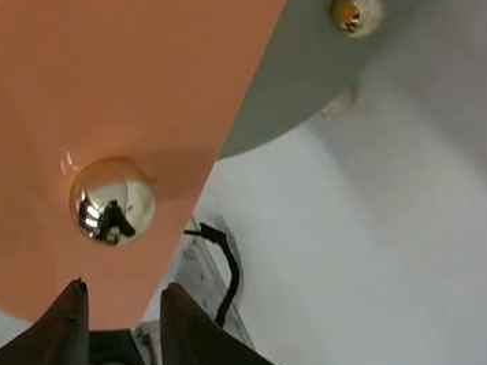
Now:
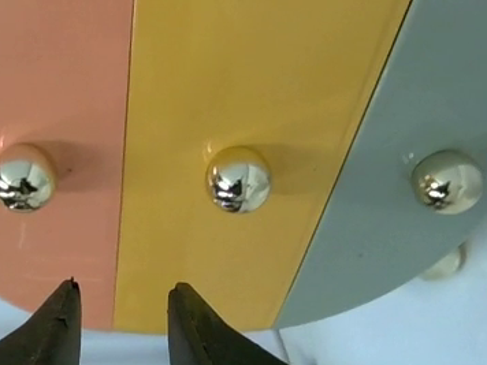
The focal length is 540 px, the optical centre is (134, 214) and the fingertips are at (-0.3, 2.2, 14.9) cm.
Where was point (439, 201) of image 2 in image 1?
[352, 25]
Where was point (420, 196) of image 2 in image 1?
[338, 22]
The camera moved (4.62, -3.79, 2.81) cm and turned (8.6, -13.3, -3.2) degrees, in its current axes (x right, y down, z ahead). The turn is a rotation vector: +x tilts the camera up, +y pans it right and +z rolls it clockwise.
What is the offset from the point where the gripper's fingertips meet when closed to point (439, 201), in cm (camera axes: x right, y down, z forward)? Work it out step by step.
Same point in image 1: (352, 25)
Lens distortion: small
Corrected for the turn = (352, 25) rotated by (-8.6, 13.3, 3.2) degrees = (512, 111)
Parallax in y = 111 - 201 = -90 px
Pixels from centre = 111 - 214 = -103 px
Depth = (focal length * move down - pixels from centre * move ahead) / parallax = (540 * (-3.79) - (-103) * 2.81) / (-90) = (-2046.6 - (-289.43)) / (-90) = -1757.17 / (-90) = 19.5 cm
Right of the camera = (x - centre x) * depth / focal length = (439 - 134) * 19.5 / 540 = 11.0 cm
Down from the camera = (y - centre y) * depth / focal length = (201 - 214) * 19.5 / 540 = -0.5 cm
From the fingertips = (right, down, depth) - fingertips = (11.0, -0.5, 19.5) - (-0.3, 2.2, 14.9) = (11.3, -2.7, 4.6) cm
Between the fingers? no
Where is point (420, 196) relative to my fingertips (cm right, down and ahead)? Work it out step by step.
Same point in image 1: (338, 22)
Lens distortion: small
Corrected for the turn = (338, 22) rotated by (-8.6, 13.3, 3.2) degrees = (495, 108)
Parallax in y = 108 - 196 = -88 px
Pixels from centre = 108 - 214 = -106 px
Depth = (focal length * move down - pixels from centre * move ahead) / parallax = (540 * (-3.79) - (-106) * 2.81) / (-88) = (-2046.6 - (-297.86)) / (-88) = -1748.74 / (-88) = 19.9 cm
Right of the camera ≈ 10.7 cm
Down from the camera ≈ -0.7 cm
From the fingertips = (right, down, depth) - fingertips = (10.7, -0.7, 19.9) - (-0.3, 2.2, 14.9) = (11.0, -2.9, 5.0) cm
Between the fingers? no
